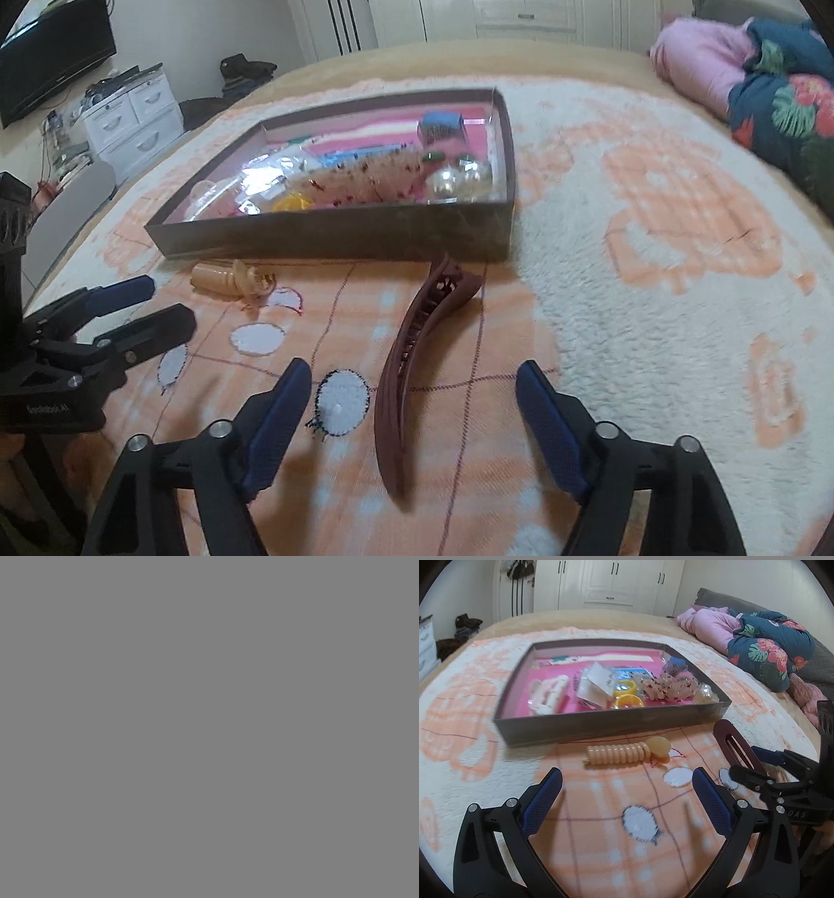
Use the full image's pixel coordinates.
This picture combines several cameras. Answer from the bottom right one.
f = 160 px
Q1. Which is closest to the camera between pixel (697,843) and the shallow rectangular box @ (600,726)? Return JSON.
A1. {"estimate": "pixel (697,843)"}

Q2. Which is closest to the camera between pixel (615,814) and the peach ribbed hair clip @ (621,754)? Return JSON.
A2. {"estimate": "pixel (615,814)"}

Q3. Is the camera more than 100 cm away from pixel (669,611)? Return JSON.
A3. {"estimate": true}

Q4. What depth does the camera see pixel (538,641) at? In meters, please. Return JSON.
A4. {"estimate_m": 0.348}

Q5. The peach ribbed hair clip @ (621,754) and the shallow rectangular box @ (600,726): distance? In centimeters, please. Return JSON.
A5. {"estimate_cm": 3.4}

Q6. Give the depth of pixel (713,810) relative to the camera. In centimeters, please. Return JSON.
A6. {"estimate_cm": 7.1}

